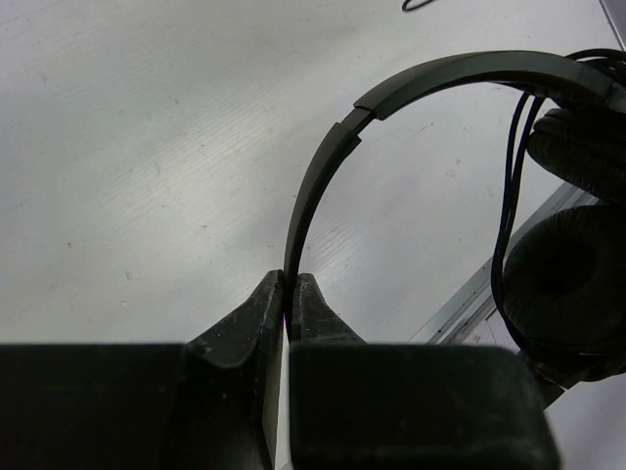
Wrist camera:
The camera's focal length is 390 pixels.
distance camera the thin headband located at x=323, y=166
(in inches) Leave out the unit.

4.5

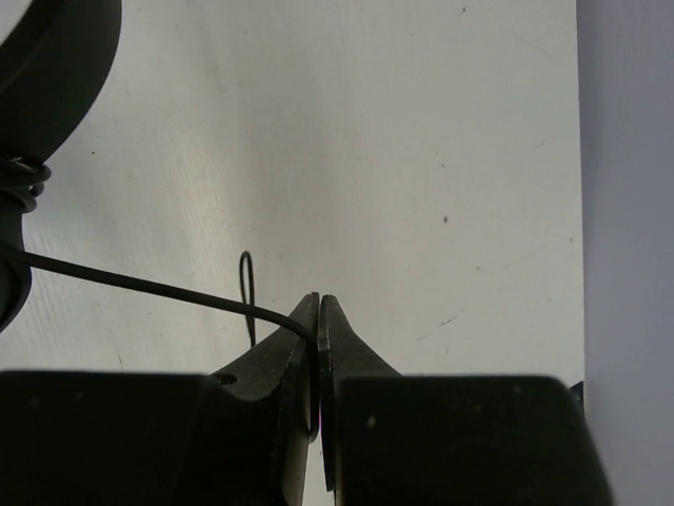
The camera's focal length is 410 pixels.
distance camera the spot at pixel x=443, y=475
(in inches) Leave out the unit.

1.2

